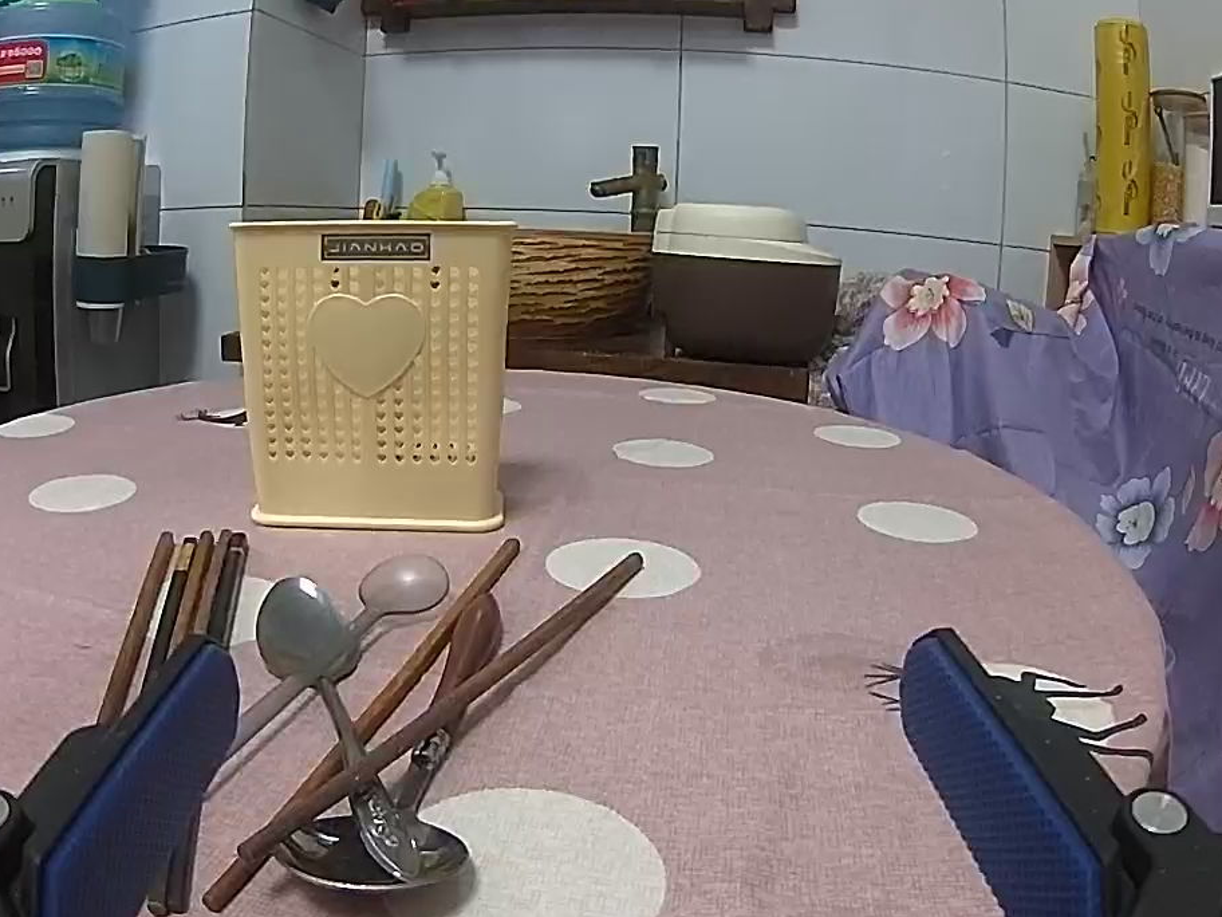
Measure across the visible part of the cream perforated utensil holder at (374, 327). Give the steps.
Physical span ≈ 13.1 cm
Edge pixels: (242, 373), (502, 377)
Apparent span = sqrt((502 - 242)^2 + (377 - 373)^2) = 260 px
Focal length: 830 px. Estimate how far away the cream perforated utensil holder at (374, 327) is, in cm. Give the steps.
Distance from the camera = focal length * physical span / apparent span = 830 * 13.1 / 260 = 41.8 cm
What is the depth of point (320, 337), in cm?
38.6
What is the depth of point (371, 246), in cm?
37.7
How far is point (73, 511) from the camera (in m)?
0.401
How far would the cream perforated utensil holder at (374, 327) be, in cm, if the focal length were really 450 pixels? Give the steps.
Distance from the camera = focal length * physical span / apparent span = 450 * 13.1 / 260 = 22.7 cm
